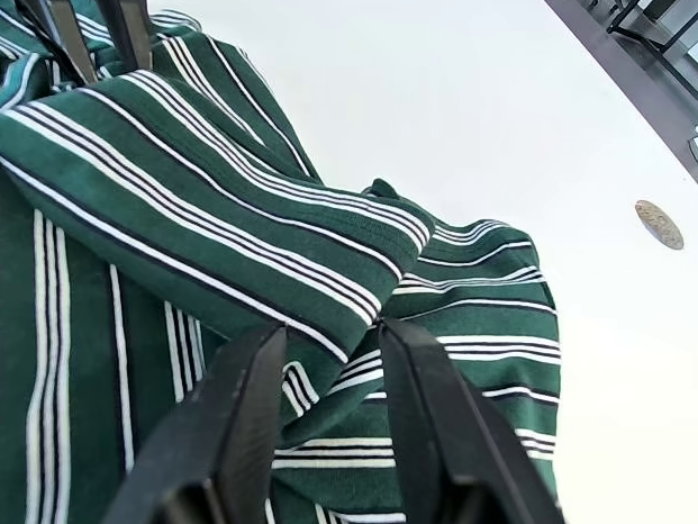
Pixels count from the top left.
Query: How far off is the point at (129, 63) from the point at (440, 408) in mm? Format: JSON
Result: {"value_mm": 184}
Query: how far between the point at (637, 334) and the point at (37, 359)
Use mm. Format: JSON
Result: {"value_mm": 326}
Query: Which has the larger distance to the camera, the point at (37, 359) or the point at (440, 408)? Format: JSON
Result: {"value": "point at (37, 359)"}
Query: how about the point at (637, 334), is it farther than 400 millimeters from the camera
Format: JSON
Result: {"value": false}
